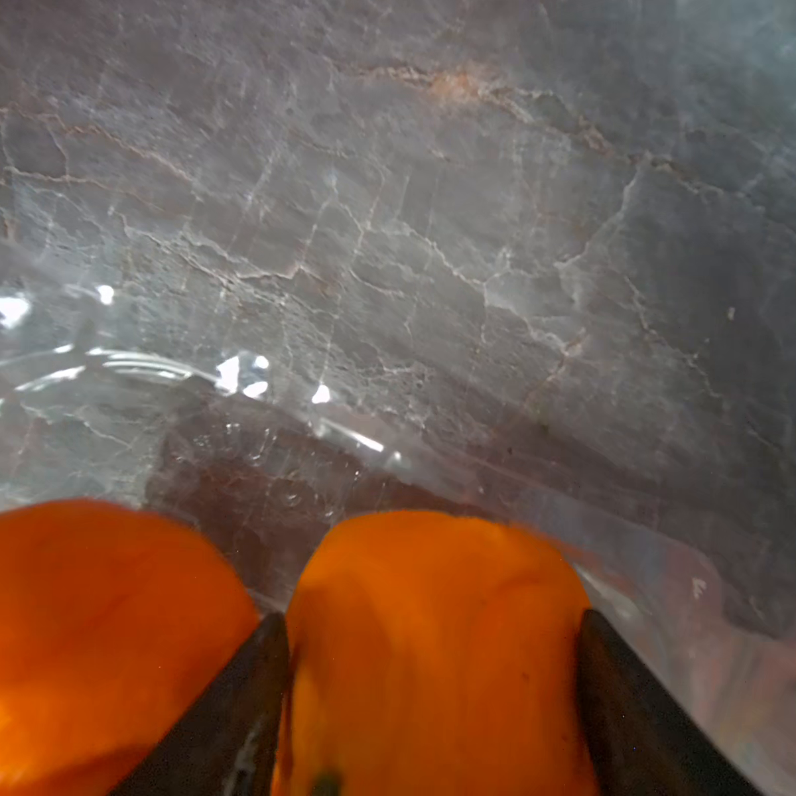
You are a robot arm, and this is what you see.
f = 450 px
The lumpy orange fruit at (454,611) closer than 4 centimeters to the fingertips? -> yes
